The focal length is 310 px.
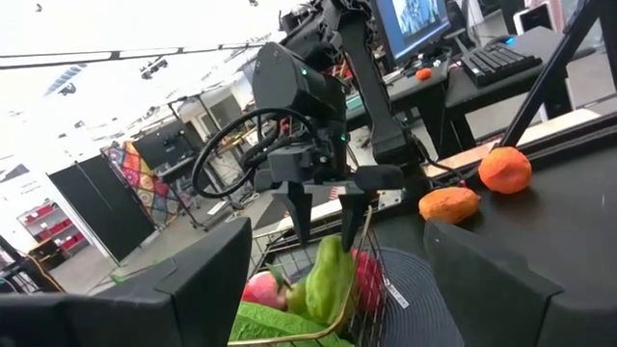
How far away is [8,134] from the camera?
364.9 cm

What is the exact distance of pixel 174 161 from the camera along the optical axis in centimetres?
402.3

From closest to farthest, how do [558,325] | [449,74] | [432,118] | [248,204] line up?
[558,325] < [432,118] < [449,74] < [248,204]

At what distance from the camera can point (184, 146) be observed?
13.223 feet

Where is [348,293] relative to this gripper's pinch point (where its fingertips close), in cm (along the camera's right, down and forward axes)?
(3.2, 11.3, 24.1)

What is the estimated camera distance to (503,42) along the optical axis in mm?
1149

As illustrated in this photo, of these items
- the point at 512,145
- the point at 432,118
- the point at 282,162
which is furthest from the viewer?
the point at 432,118

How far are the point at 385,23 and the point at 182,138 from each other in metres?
3.669

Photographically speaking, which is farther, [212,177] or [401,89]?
[212,177]

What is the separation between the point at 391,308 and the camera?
0.418 meters

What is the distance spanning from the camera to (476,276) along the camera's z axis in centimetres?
7.8

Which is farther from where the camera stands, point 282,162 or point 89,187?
point 89,187

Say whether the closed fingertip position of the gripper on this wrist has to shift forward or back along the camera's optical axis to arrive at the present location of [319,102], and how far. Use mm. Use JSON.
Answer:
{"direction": "forward", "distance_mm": 231}

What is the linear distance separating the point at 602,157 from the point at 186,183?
14.444ft

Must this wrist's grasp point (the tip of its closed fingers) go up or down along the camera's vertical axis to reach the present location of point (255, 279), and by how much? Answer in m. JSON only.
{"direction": "down", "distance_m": 0.142}

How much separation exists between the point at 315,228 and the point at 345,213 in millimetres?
374

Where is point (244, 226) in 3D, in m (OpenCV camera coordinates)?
(-0.021, 0.016, 0.098)

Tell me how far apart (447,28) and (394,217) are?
3.208ft

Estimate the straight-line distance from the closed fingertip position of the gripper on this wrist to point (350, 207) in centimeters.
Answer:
24.3

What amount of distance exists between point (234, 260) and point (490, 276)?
65 millimetres

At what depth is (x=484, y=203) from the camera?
1.694 feet

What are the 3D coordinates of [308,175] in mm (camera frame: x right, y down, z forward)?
(-3, -1, 331)

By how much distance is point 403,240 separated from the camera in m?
0.535

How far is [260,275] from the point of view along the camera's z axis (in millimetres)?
494

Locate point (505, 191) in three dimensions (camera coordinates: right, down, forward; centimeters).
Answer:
(31.3, 2.4, 49.9)

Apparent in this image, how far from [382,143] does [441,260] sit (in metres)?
0.506

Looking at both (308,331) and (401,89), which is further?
(401,89)
